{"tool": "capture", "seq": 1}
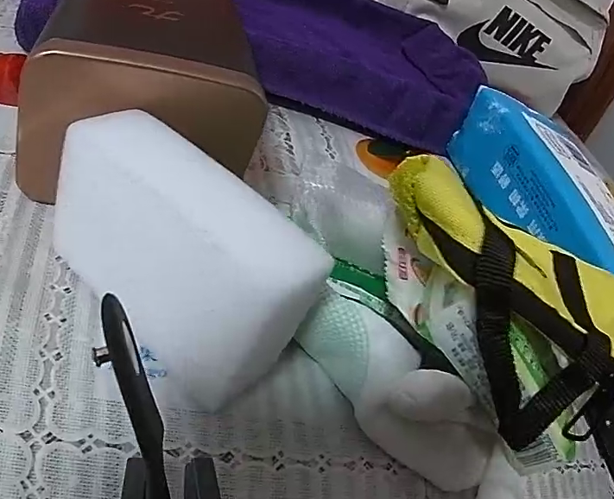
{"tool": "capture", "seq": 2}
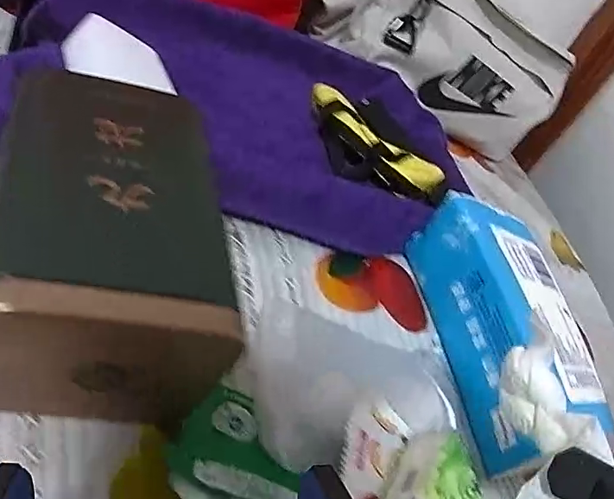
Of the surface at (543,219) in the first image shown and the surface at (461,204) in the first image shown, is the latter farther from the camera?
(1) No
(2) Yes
1
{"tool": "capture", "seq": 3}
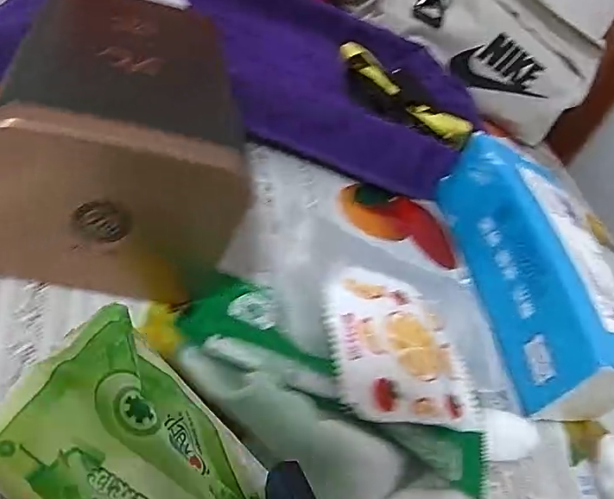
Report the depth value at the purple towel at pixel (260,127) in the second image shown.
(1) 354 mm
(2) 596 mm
1
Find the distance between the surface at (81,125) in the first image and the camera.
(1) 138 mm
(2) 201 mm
1
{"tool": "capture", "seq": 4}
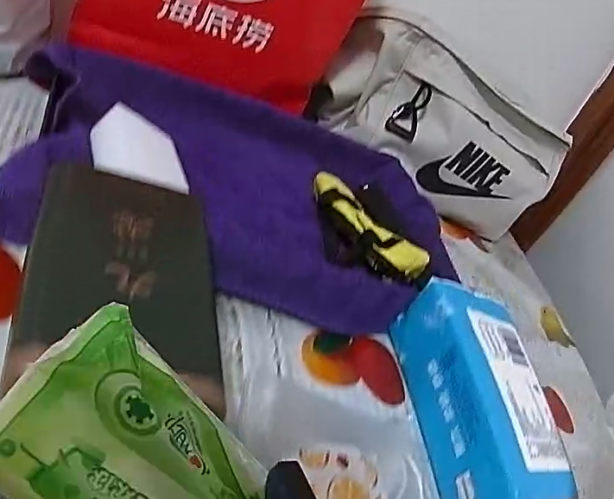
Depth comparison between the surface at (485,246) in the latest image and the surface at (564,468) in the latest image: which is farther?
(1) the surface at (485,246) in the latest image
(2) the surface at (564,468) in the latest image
1
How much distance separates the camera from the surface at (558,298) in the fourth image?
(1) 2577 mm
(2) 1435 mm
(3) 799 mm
3
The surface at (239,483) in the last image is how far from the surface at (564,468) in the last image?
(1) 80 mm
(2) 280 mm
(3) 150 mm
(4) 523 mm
2
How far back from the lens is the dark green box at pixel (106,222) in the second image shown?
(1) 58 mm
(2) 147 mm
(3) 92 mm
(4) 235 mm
2
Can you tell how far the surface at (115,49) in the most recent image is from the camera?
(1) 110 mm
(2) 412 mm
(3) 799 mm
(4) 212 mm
2
